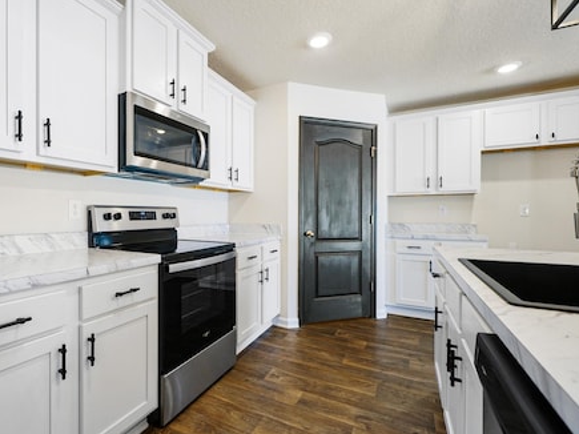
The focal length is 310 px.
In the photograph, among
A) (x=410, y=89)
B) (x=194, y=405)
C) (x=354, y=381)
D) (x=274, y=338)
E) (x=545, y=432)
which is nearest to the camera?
(x=545, y=432)

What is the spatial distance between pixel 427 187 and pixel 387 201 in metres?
0.49

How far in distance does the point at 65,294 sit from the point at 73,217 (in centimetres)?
75

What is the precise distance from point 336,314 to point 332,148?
5.56 ft

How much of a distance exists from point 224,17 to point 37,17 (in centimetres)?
118

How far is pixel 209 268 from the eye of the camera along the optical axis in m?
1.84

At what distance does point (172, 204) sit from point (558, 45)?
3240mm

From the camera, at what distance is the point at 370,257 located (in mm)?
3477

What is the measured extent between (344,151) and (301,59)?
3.37 ft

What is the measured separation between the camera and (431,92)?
3612 mm

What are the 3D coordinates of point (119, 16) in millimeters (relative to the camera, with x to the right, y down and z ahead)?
(-947, -1106, 1594)

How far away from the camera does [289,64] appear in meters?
2.78

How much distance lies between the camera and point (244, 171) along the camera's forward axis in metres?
3.00

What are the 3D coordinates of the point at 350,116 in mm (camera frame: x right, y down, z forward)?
(601, -1059, 3425)

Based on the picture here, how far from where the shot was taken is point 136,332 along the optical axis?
4.44 ft

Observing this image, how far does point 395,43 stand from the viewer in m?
2.56

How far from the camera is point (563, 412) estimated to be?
1.51 ft

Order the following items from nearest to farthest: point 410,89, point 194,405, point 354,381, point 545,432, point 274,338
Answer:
point 545,432
point 194,405
point 354,381
point 274,338
point 410,89

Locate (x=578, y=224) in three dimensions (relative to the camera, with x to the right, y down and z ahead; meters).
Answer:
(0.88, 0.02, 1.13)

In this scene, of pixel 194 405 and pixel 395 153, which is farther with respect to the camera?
pixel 395 153

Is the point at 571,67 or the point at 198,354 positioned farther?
the point at 571,67

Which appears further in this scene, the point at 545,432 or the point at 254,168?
the point at 254,168

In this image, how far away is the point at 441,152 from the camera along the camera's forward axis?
12.1 ft
